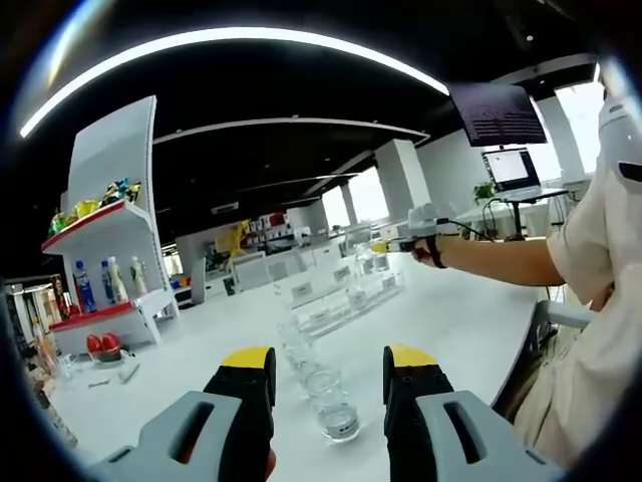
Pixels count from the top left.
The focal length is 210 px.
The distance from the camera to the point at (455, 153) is 411 centimetres.
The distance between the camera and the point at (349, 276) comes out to 55 centimetres.
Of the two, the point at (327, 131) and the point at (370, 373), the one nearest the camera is the point at (370, 373).
